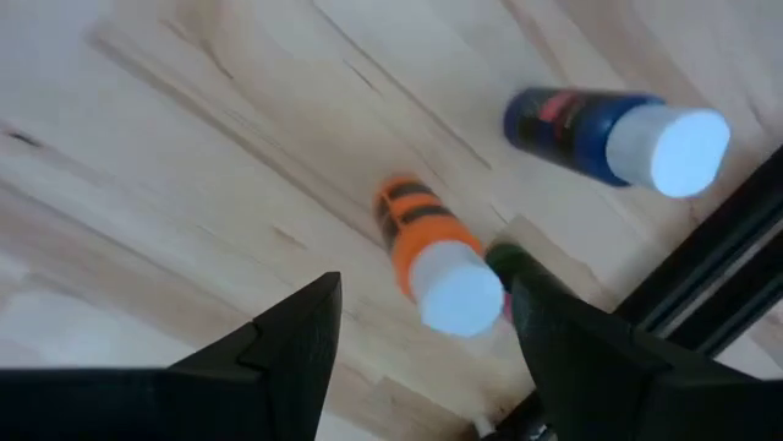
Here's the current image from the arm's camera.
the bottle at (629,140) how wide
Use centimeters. 3.1 centimeters.
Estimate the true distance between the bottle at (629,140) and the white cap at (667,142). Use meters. 0.012 meters.
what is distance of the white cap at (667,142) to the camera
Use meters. 0.117 meters.
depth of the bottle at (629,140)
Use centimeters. 12.7 centimeters.
